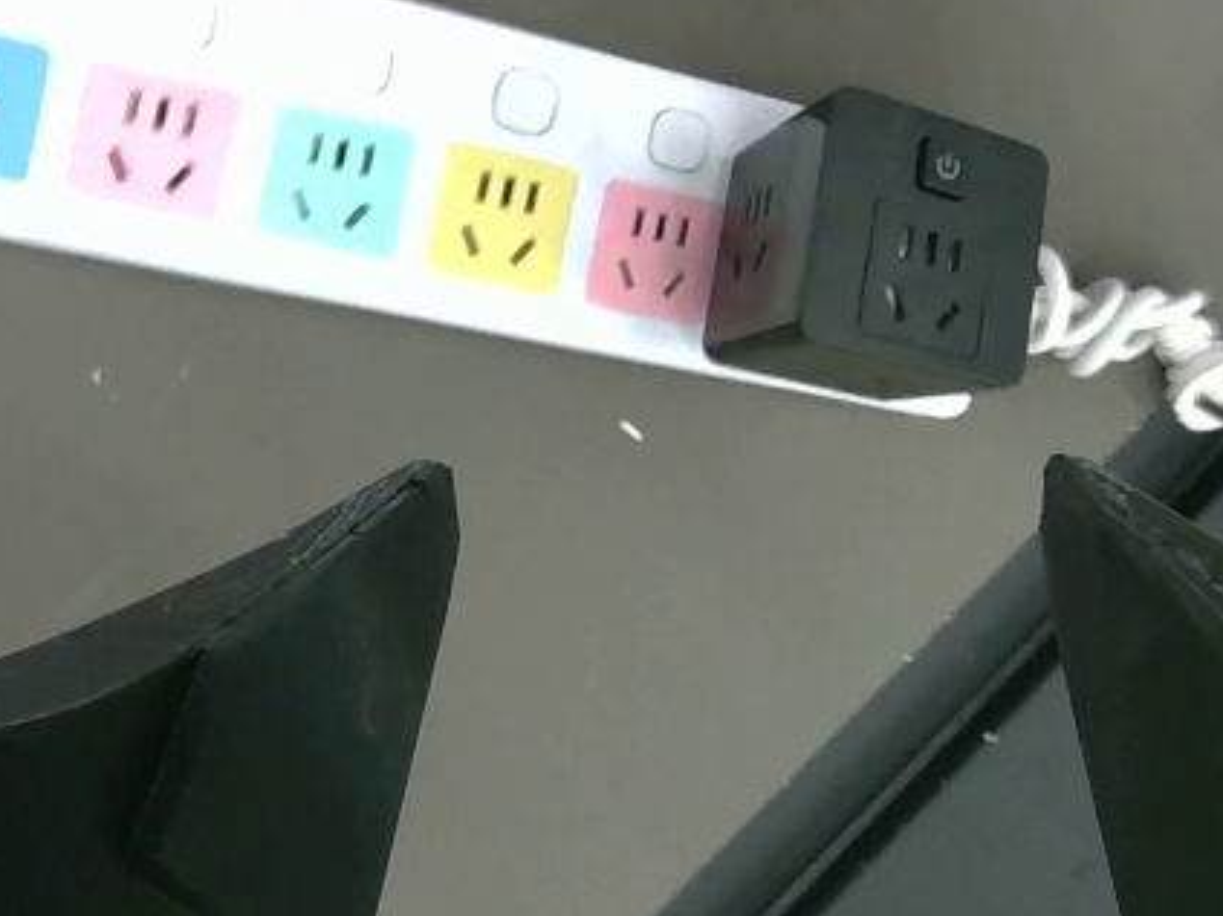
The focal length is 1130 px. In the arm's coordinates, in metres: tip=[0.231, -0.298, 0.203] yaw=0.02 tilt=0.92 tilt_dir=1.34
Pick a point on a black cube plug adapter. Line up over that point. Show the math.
Black cube plug adapter: pixel (880, 218)
Going straight down, the gripper lands at: (555, 416)
Gap right in the image ~ 0.061 m
Gap up in the image ~ 0.049 m
Image right, in the arm's axes = (cos(yaw), sin(yaw)) = (cos(0.02), sin(0.02)) = (1.000, 0.020)
Image up, in the arm's axes = (-sin(yaw), cos(yaw)) = (-0.020, 1.000)
Move = gap right * image right + gap up * image up = 0.061 * (1.000, 0.020) + 0.049 * (-0.020, 1.000) = (0.060, 0.050) m
New position = tip + move = (0.231, -0.298) + (0.060, 0.050) = (0.291, -0.248) m
Length of the move = sqrt(0.060**2 + 0.050**2) = 0.078 m
Lined up already (within 0.02 m)? 0.078 >= 0.02, so no
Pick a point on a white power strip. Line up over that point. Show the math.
White power strip: pixel (39, 73)
Going straight down, the gripper lands at: (555, 416)
Gap right in the image ~ -0.124 m
Gap up in the image ~ 0.084 m
Image right, in the arm's axes = (cos(yaw), sin(yaw)) = (cos(0.02), sin(0.02)) = (1.000, 0.020)
Image up, in the arm's axes = (-sin(yaw), cos(yaw)) = (-0.020, 1.000)
Move = gap right * image right + gap up * image up = -0.124 * (1.000, 0.020) + 0.084 * (-0.020, 1.000) = (-0.126, 0.082) m
New position = tip + move = (0.231, -0.298) + (-0.126, 0.082) = (0.105, -0.216) m
Length of the move = sqrt((-0.126)**2 + 0.082**2) = 0.150 m
Lined up already (within 0.02 m)? 0.150 >= 0.02, so no
